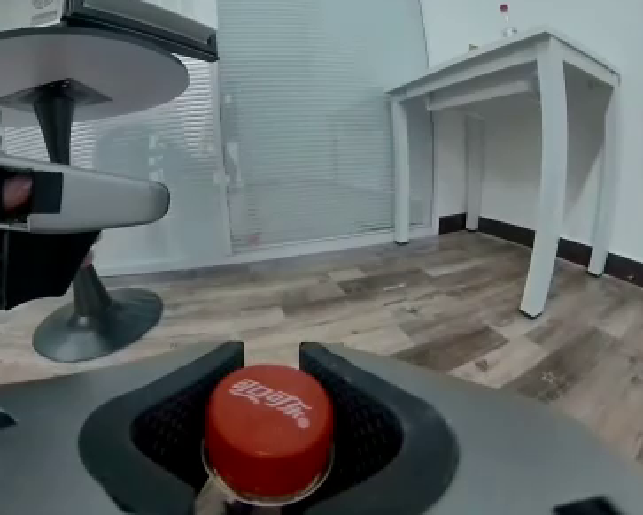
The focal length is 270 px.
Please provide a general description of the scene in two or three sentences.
A gripper in the foreground holds an item with a red cap bearing white lettering. Beyond it is a room with wood-patterned flooring, a white table on the right and a round pedestal table on the left. Glass panels with horizontal blinds stand in the background, and part of another device with a hand is visible at the left edge.
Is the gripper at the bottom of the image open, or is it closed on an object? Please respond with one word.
Closed
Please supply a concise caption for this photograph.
Gripper holding a red-capped bottle indoors
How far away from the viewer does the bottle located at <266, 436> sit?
Around 0.067 m.
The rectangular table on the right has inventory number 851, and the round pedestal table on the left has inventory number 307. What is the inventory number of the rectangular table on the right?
Inventory number 851
